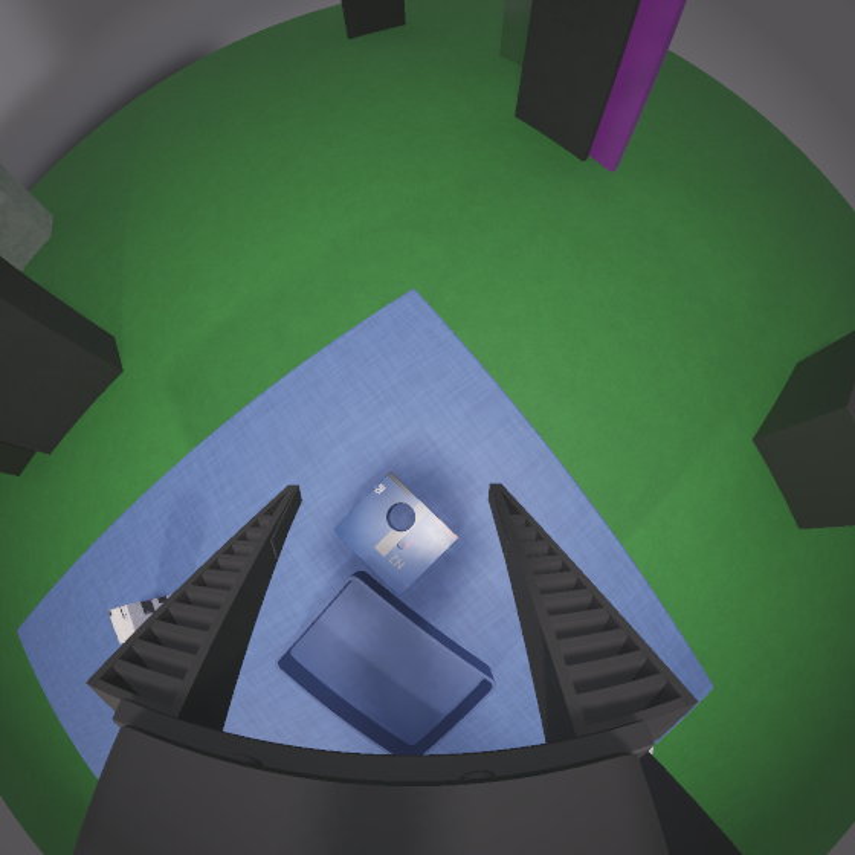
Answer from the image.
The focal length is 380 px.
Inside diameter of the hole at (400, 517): 2.6 cm
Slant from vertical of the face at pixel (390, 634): 90°
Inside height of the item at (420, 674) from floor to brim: 3.4 cm
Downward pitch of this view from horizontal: 77°
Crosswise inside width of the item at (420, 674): 12.1 cm
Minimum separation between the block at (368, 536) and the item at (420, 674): 0.8 cm
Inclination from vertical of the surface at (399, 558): 90°
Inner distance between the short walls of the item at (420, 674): 16.3 cm
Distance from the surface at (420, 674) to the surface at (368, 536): 15.0 cm
